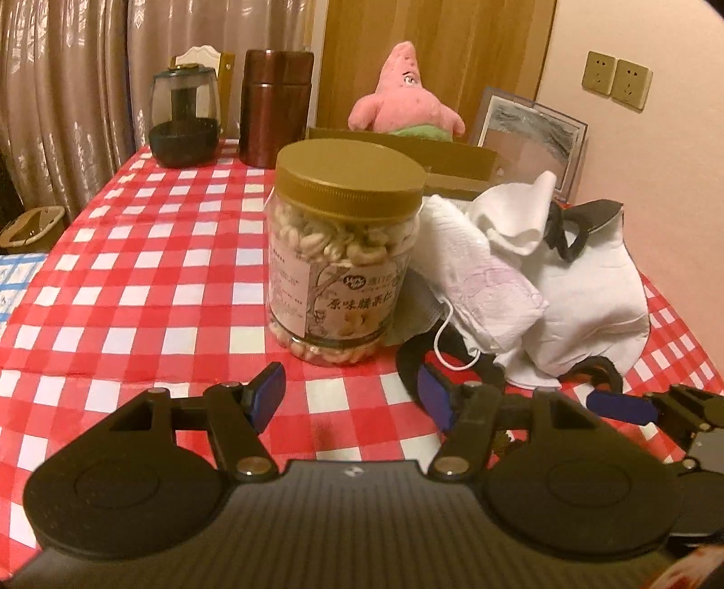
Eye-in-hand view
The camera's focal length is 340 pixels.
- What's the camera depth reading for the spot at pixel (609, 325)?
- 196 mm
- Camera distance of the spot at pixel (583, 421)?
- 69 mm
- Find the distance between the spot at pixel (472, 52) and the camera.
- 543 mm
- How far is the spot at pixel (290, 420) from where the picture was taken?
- 201 mm
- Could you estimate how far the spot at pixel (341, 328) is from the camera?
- 217 mm
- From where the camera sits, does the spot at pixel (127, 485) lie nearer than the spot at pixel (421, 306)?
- Yes
